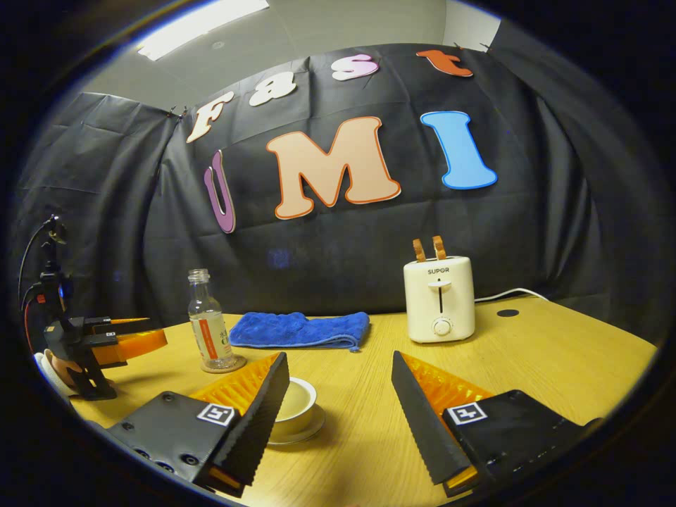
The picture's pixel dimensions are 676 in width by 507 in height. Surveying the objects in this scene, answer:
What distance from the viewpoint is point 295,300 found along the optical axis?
728mm

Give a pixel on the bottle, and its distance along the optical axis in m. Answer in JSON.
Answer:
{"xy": [208, 324], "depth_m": 0.318}

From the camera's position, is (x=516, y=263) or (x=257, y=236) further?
(x=257, y=236)

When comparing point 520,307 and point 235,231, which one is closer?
point 520,307

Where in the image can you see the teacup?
(301,403)

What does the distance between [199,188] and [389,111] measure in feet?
2.675

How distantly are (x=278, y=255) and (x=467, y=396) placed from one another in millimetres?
701

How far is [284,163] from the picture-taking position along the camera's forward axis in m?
0.691

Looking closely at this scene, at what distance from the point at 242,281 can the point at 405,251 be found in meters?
0.574

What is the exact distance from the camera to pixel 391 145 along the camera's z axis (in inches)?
23.49

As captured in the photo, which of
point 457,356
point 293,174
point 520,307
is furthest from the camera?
point 293,174

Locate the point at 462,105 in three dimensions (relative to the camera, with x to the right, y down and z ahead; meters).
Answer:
(0.405, -0.563, 0.508)

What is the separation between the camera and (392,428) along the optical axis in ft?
0.517

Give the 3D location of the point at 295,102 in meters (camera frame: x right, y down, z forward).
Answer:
(-0.174, -0.681, 0.700)

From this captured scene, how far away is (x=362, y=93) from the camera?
0.622 metres

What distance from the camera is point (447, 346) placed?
0.346 meters

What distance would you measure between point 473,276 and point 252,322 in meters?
0.624

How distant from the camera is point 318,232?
2.232ft

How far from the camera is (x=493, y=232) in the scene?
0.507 metres
